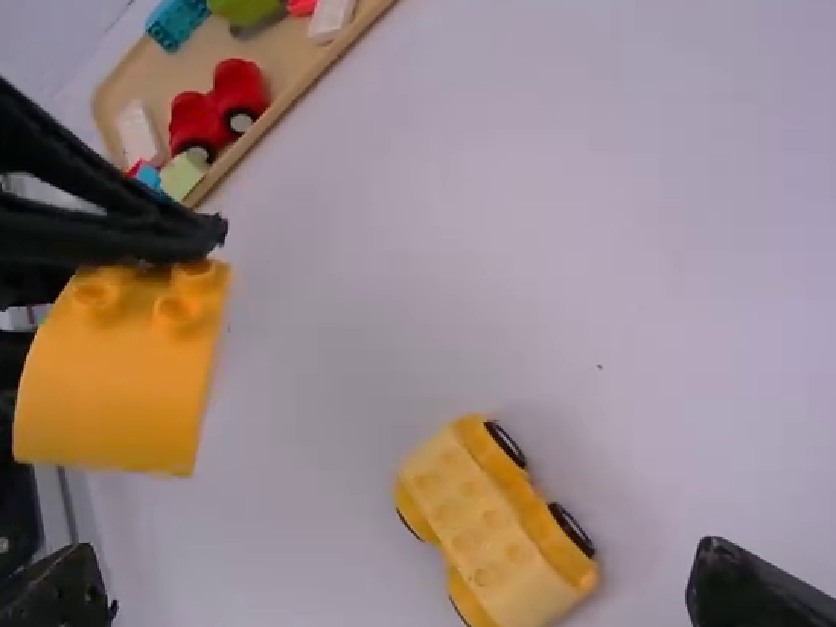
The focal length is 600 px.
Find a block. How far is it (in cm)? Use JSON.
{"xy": [119, 367], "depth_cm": 11.2}
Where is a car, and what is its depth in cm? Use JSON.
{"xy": [521, 565], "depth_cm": 23.4}
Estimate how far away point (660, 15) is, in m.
0.333
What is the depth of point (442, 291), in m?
0.342
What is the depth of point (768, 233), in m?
0.266
